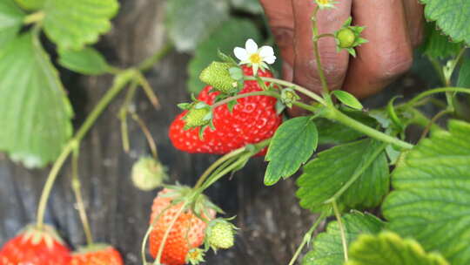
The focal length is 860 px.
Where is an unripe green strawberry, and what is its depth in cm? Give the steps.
Pixel: (219, 77)
Edges: (205, 68), (236, 89)
Size in pixels = sqrt((236 - 205)**2 + (89 - 68)**2) = 37 px
Physical size ~ 1.2 cm
Depth = focal length * physical size / size in pixels = 860 * 1.2 / 37 = 27.9 cm
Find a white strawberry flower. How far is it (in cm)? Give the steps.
Pixel: (255, 55)
Edges: (233, 50), (275, 60)
Size in pixels = sqrt((275 - 233)**2 + (60 - 50)**2) = 43 px
Physical size ~ 1.5 cm
Depth = focal length * physical size / size in pixels = 860 * 1.5 / 43 = 30.0 cm
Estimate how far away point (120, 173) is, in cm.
44.0
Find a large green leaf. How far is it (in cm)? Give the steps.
Pixel: (344, 172)
Edges: (297, 192), (386, 164)
Size in pixels = sqrt((386 - 297)**2 + (192 - 164)**2) = 93 px
Physical size ~ 3.6 cm
Depth = focal length * physical size / size in pixels = 860 * 3.6 / 93 = 33.3 cm
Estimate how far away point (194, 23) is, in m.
0.475
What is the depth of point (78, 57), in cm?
44.5
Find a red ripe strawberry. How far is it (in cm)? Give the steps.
Pixel: (231, 124)
Edges: (174, 145), (275, 103)
Size in pixels = sqrt((275 - 174)**2 + (145 - 103)**2) = 109 px
Physical size ~ 4.1 cm
Depth = focal length * physical size / size in pixels = 860 * 4.1 / 109 = 32.3 cm
